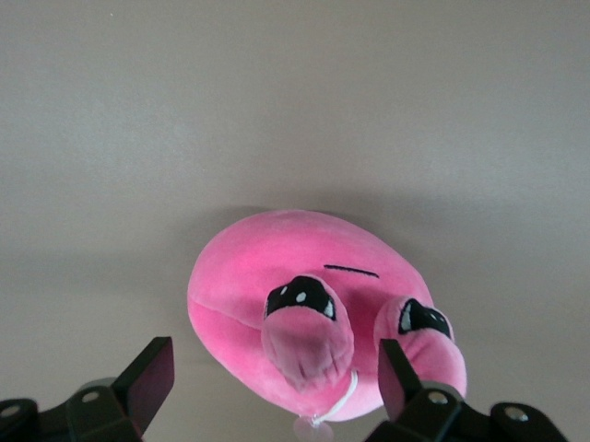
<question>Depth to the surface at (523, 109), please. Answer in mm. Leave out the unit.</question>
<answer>340</answer>
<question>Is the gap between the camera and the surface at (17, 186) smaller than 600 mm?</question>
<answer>Yes.</answer>
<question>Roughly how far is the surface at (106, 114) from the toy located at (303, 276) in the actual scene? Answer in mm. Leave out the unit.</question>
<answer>231</answer>
